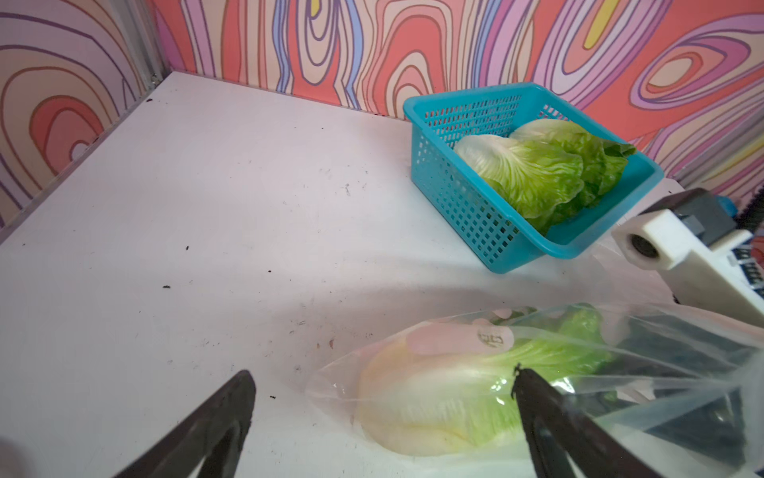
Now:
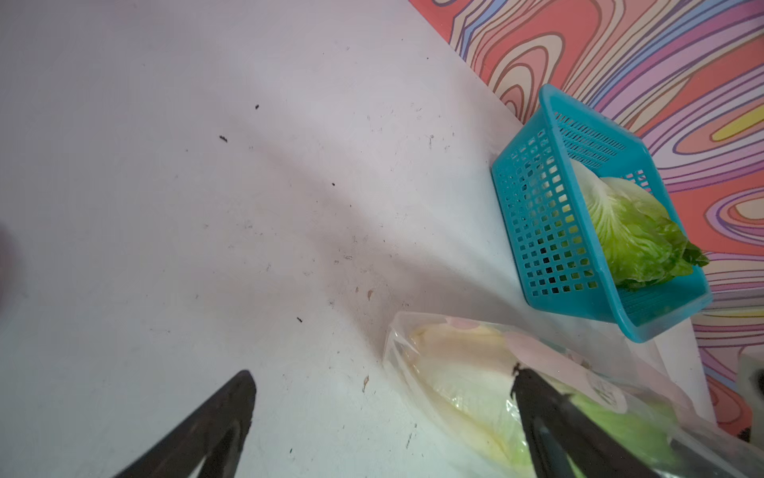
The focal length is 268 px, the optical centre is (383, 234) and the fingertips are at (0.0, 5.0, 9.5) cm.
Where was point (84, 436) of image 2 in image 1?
out of view
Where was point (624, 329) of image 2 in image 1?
[553, 254]
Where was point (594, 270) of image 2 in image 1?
[507, 219]
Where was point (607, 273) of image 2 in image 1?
[515, 217]
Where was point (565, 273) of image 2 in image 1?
[497, 232]
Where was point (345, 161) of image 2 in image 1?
[275, 247]
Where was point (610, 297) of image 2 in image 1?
[528, 234]
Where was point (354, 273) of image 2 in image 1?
[311, 332]
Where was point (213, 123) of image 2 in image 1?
[154, 279]
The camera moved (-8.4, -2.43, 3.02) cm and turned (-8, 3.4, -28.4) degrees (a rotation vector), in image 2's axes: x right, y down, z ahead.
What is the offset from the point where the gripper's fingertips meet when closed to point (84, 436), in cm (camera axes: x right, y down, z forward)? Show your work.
Match in image 1: out of view, so can't triangulate
Depth by eye ≈ 12.9 cm
Right of the camera ≈ -14.5 cm
Down from the camera ≈ 9.1 cm
Offset = (right, down, depth) - fingertips = (-14.5, 9.1, 12.9) - (0.0, 5.0, 9.5) = (-14.5, 4.1, 3.4) cm
Between the fingers? no
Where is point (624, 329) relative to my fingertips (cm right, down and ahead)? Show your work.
Match in image 1: (553, 254)
Lens distortion: small
Corrected for the turn = (553, 254) rotated by (8, -3.4, 28.4) degrees = (510, 289)
Parallax in x = 510 - 624 = -114 px
Pixels from centre = 510 - 383 = 127 px
Depth = (focal length × move right - pixels from centre × move ahead) / parallax = (268 × (-8.4) - 127 × 3.02) / (-114) = (-2251.2 - 383.54) / (-114) = -2634.74 / (-114) = 23.1 cm
Right of the camera ≈ 20.9 cm
Down from the camera ≈ 7.7 cm
Offset = (right, down, depth) - fingertips = (20.9, 7.7, 23.1) - (0.0, 5.0, 9.5) = (20.9, 2.7, 13.6) cm
Between the fingers? no
